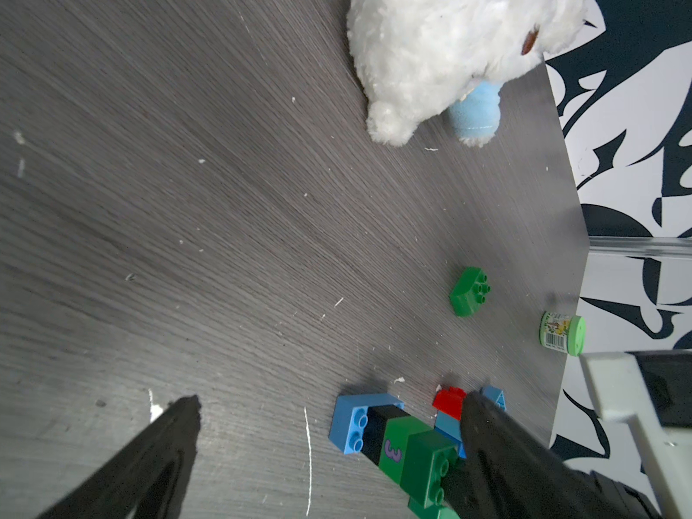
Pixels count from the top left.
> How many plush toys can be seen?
There is one plush toy.
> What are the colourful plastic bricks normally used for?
They are used for building things by snapping them together in play.
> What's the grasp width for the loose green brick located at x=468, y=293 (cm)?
4 centimetres
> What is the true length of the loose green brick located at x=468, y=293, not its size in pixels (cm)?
6 centimetres
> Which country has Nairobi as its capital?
Kenya
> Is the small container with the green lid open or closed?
Closed
